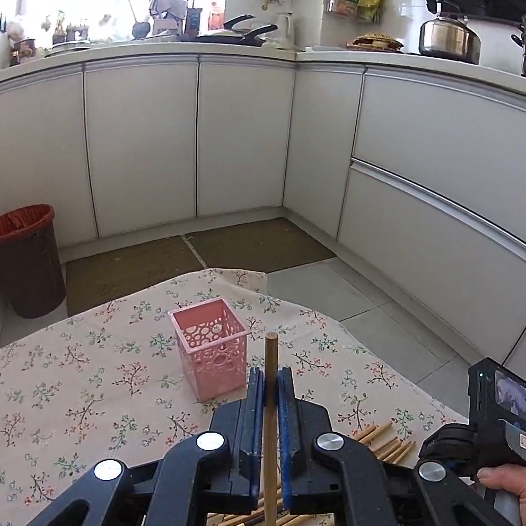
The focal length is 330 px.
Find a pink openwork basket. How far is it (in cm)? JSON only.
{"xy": [209, 330], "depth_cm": 42.5}
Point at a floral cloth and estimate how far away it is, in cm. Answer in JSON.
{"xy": [97, 385], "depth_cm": 39.5}
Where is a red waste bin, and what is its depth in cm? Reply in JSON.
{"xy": [17, 244], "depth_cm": 68.7}
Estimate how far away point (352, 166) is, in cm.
101.6
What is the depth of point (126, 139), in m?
0.946
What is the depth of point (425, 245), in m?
0.852
